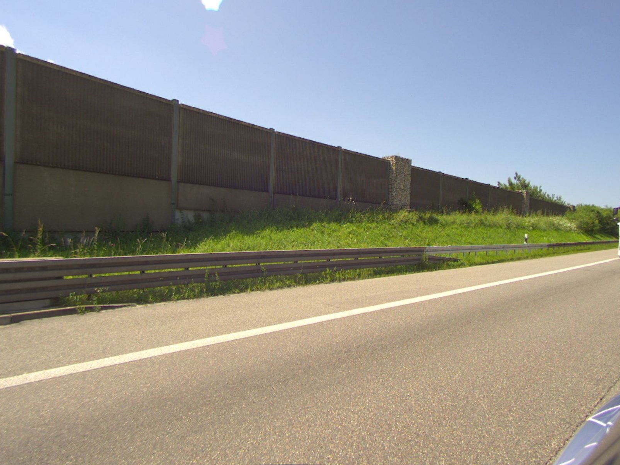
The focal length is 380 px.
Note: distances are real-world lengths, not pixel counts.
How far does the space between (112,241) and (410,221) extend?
17.0 metres

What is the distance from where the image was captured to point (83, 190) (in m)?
11.1

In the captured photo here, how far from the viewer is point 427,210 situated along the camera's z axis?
85.6 ft

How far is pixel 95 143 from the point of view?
446 inches

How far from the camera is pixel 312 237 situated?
15817 mm

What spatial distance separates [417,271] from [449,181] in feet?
62.4

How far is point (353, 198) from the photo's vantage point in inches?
872

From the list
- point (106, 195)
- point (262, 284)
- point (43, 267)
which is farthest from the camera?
point (106, 195)

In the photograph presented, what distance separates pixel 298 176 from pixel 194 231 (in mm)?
7045

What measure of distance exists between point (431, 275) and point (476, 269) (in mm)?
3215

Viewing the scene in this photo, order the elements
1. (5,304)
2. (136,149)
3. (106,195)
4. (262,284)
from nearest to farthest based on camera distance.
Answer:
(5,304), (262,284), (106,195), (136,149)

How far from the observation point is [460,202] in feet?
106

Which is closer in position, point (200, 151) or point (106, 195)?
point (106, 195)

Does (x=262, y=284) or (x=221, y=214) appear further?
(x=221, y=214)

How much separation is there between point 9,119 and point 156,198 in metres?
4.59

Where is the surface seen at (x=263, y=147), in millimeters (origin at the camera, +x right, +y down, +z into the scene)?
(-2068, -3663, 17060)

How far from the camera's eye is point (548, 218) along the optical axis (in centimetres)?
4304

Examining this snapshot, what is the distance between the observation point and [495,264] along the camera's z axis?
1737 cm

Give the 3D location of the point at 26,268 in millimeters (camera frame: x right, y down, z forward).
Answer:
(-4868, 593, 6401)

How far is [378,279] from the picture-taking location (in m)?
11.7

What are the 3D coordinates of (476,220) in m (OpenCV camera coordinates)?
(12.52, -0.89, 29.54)

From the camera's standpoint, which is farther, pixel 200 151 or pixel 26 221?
pixel 200 151

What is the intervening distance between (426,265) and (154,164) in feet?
34.7
